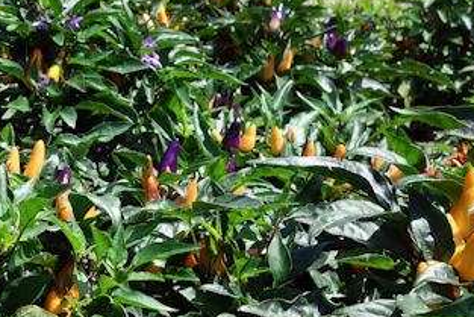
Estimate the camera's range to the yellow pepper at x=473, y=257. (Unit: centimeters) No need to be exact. The z-distance from the camera to the yellow pepper at x=473, y=257 is 51 cm.
